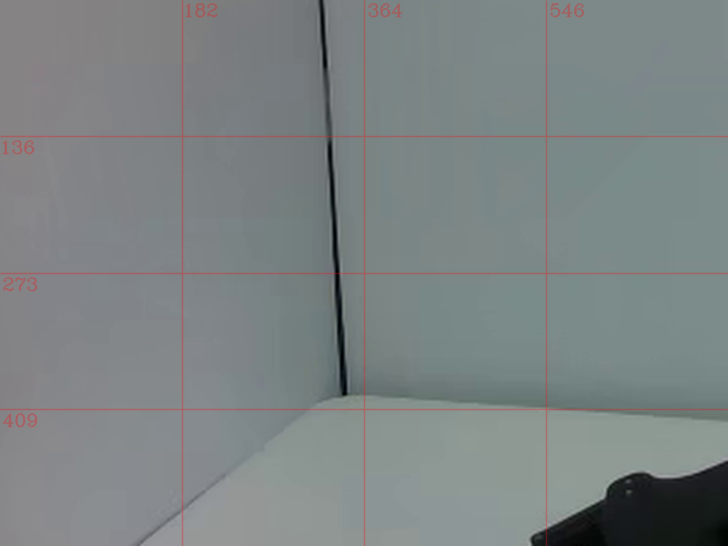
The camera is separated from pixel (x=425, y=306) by 907 mm.
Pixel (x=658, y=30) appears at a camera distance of 807 mm.
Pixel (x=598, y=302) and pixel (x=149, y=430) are 284 mm apart.
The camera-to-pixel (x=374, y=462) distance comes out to 815 mm.
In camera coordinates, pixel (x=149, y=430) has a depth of 726 mm.
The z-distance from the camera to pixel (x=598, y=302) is 863 mm.
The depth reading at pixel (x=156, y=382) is 730 mm.
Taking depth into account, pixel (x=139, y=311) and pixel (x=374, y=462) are 175 mm apart.
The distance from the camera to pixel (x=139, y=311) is 711 mm.
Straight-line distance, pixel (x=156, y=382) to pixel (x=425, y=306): 227 mm.
